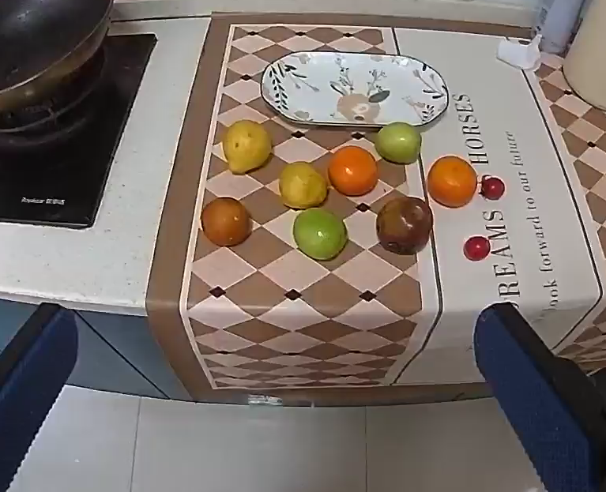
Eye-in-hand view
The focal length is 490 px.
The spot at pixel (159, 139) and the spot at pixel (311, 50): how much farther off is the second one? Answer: 10.2 centimeters
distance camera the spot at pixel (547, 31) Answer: 73.6 centimeters
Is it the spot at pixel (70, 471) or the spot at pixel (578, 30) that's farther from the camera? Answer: the spot at pixel (70, 471)
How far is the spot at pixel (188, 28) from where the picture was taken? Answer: 77.6 centimeters
